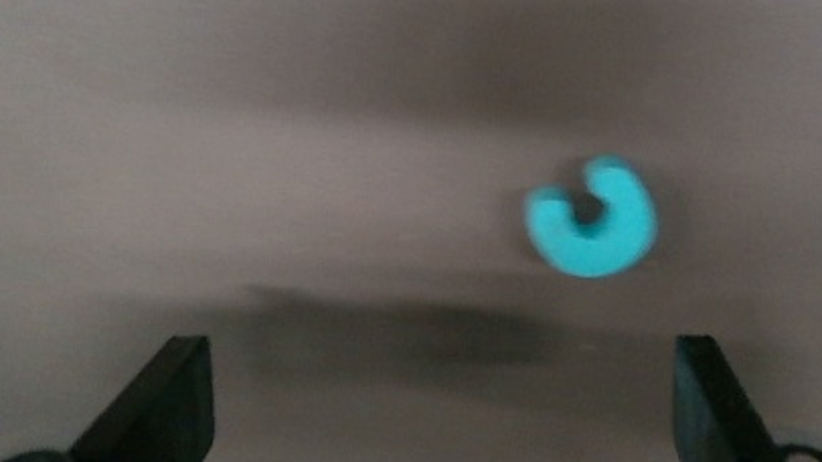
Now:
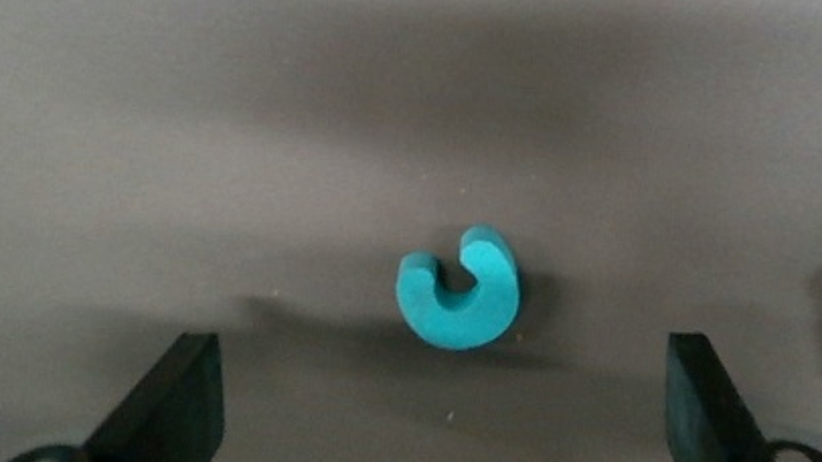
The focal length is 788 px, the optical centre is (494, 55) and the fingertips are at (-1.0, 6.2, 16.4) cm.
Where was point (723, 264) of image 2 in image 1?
out of view
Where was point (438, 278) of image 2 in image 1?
[571, 207]
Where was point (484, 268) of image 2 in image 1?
[614, 194]
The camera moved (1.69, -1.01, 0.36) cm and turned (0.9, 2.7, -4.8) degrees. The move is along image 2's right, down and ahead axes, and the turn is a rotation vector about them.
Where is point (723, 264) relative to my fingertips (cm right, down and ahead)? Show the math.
Same point in image 1: out of view, so can't triangulate
Depth ~ 16.5 cm
Right of the camera = (x - centre x) * depth / focal length = (723 - 494) * 16.5 / 788 = 4.8 cm
Down from the camera = (y - centre y) * depth / focal length = (264 - 55) * 16.5 / 788 = 4.4 cm
Offset = (right, down, depth) - fingertips = (4.8, 4.4, 16.5) - (-1.0, 6.2, 16.4) = (5.8, -1.8, 0.1) cm
If I closed now, would that point be between the fingertips? no
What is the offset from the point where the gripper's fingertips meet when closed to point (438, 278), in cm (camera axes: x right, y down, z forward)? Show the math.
Same point in image 1: (571, 207)
Lens distortion: small
Corrected for the turn = (571, 207) rotated by (-0.9, -2.7, 4.8) degrees = (520, 224)
Disparity in x = 520 - 438 = 82 px
Pixels from centre = 520 - 494 = 26 px
Depth = (focal length * move right - pixels from centre * move ahead) / disparity = (788 * 1.69 - 26 * 0.36) / 82 = (1331.72 - 9.36) / 82 = 1322.36 / 82 = 16.1 cm
Right of the camera = (x - centre x) * depth / focal length = (438 - 494) * 16.1 / 788 = -1.1 cm
Down from the camera = (y - centre y) * depth / focal length = (278 - 55) * 16.1 / 788 = 4.6 cm
Offset = (right, down, depth) - fingertips = (-1.1, 4.6, 16.1) - (-1.0, 6.2, 16.4) = (-0.1, -1.6, -0.3) cm
If I closed now, would that point be between the fingertips? maybe
